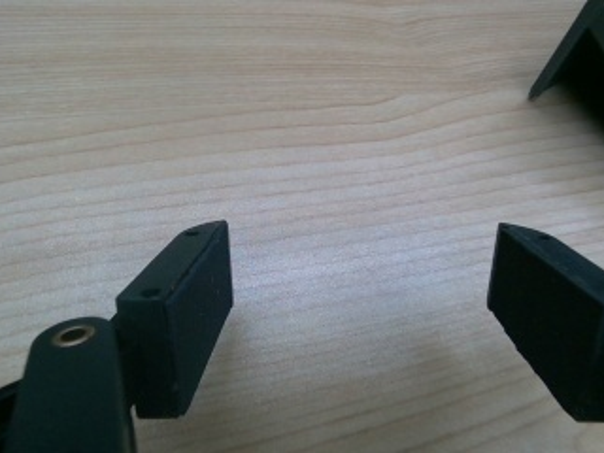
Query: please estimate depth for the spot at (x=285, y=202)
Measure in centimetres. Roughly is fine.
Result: It's 14 cm away.
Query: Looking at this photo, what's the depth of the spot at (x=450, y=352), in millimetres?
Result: Roughly 115 mm from the viewpoint.
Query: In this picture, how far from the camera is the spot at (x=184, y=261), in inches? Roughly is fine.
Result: The camera is 3 in from the spot at (x=184, y=261).
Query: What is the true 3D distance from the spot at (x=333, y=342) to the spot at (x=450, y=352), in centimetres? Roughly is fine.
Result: It comes to 3 cm.
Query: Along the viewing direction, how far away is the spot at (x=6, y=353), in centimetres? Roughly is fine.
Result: It's 11 cm away.
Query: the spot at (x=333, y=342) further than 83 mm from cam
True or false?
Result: True.
